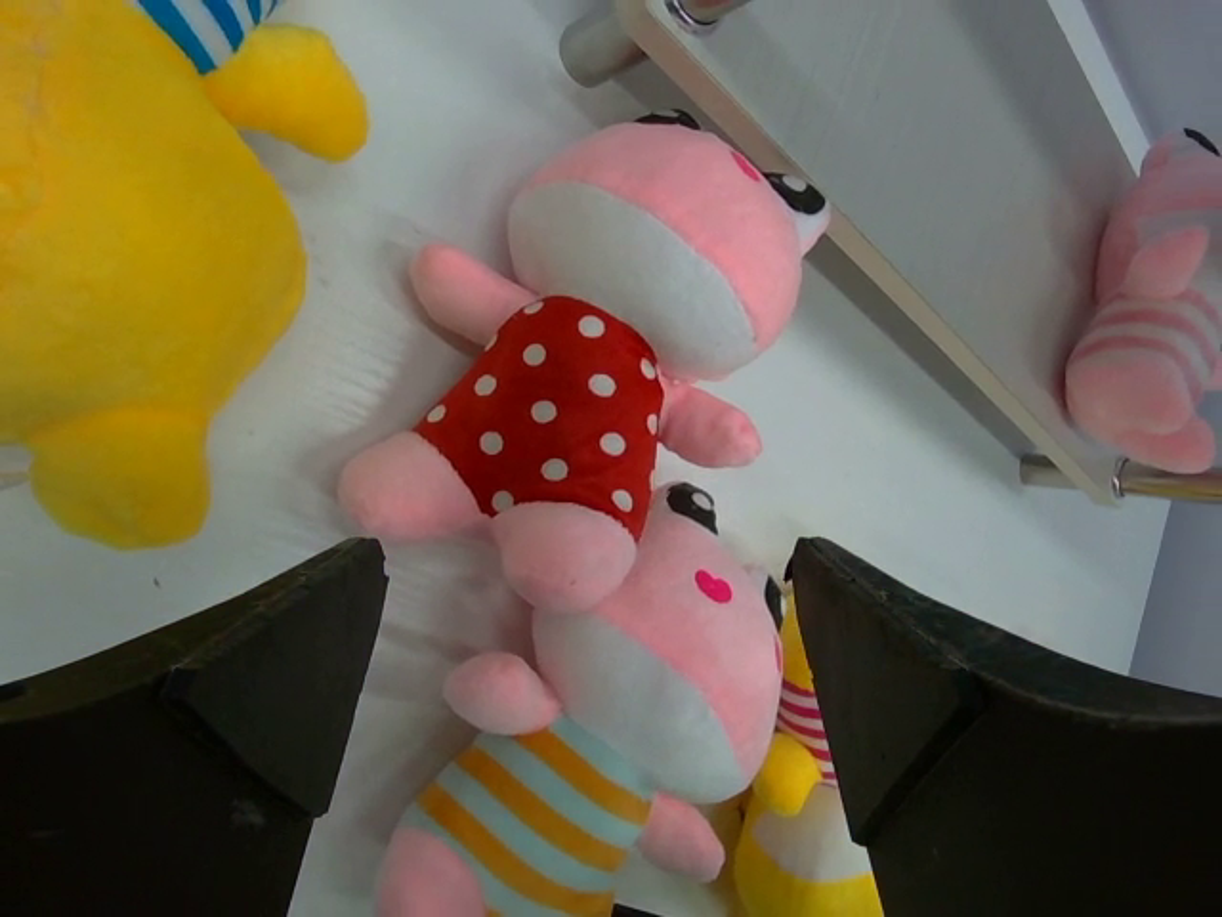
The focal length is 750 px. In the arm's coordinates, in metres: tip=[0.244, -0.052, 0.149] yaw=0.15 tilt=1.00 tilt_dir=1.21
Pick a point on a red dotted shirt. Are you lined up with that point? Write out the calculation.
Red dotted shirt: at (548, 421)
Where the gripper would land if it went straight down: (397, 505)
Error right in the image ≈ 0.042 m
Error up in the image ≈ 0.026 m
Image right, in the arm's axes = (cos(yaw), sin(yaw)) = (cos(0.15), sin(0.15)) = (0.989, 0.149)
Image up, in the arm's axes = (-sin(yaw), cos(yaw)) = (-0.149, 0.989)
Move = error right × image right + error up × image up = 0.042 × (0.989, 0.149) + 0.026 × (-0.149, 0.989) = (0.038, 0.032) m
Target = tip + move = (0.244, -0.052) + (0.038, 0.032) = (0.282, -0.020) m
Length of the move = √(0.038² + 0.032²) = 0.050 m
Lined up (within 0.02 m)? 0.050 ≥ 0.02, so no
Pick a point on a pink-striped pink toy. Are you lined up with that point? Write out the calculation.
Pink-striped pink toy: at (1142, 363)
Where the gripper would land if it went straight down: (397, 505)
Error right in the image ≈ 0.375 m
Error up in the image ≈ 0.053 m
Image right, in the arm's axes = (cos(yaw), sin(yaw)) = (cos(0.15), sin(0.15)) = (0.989, 0.149)
Image up, in the arm's axes = (-sin(yaw), cos(yaw)) = (-0.149, 0.989)
Move = error right × image right + error up × image up = 0.375 × (0.989, 0.149) + 0.053 × (-0.149, 0.989) = (0.363, 0.108) m
Target = tip + move = (0.244, -0.052) + (0.363, 0.108) = (0.607, 0.056) m
Length of the move = √(0.363² + 0.108²) = 0.379 m
Lined up (within 0.02 m)? 0.379 ≥ 0.02, so no
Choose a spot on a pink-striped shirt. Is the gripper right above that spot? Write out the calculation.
Pink-striped shirt: at (799, 717)
Where the gripper would land if it went straight down: (397, 505)
Error right in the image ≈ 0.193 m
Error up in the image ≈ -0.116 m
Image right, in the arm's axes = (cos(yaw), sin(yaw)) = (cos(0.15), sin(0.15)) = (0.989, 0.149)
Image up, in the arm's axes = (-sin(yaw), cos(yaw)) = (-0.149, 0.989)
Move = error right × image right + error up × image up = 0.193 × (0.989, 0.149) + (-0.116) × (-0.149, 0.989) = (0.208, -0.086) m
Target = tip + move = (0.244, -0.052) + (0.208, -0.086) = (0.452, -0.138) m
Length of the move = √(0.208² + (-0.086)²) = 0.225 m
Lined up (within 0.02 m)? 0.225 ≥ 0.02, so no
